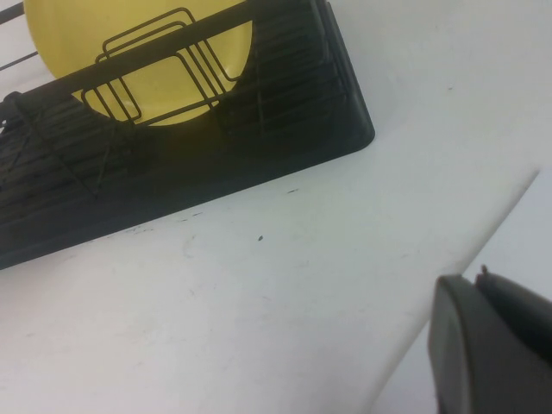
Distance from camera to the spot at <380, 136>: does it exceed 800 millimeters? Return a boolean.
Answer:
false
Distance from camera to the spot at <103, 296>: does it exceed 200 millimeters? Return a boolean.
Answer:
true
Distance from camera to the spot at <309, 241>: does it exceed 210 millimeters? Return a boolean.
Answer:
true
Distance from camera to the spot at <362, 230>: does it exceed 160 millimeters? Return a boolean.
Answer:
true
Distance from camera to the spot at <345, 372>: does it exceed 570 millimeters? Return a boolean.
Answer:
false
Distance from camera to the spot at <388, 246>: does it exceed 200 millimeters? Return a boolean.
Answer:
true
